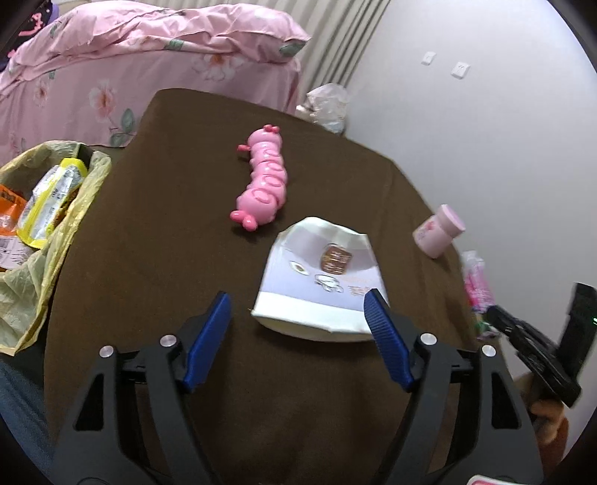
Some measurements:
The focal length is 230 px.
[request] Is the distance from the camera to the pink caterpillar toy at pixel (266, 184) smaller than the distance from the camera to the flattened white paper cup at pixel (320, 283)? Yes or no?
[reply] no
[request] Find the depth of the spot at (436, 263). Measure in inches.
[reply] 11.5 inches
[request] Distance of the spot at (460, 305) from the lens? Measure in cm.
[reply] 25.5 centimetres
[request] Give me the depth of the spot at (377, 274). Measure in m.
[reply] 0.174 metres
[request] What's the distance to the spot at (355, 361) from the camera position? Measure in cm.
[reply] 14.2 centimetres
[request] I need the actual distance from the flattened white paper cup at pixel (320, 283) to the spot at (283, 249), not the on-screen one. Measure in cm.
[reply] 3.4 centimetres
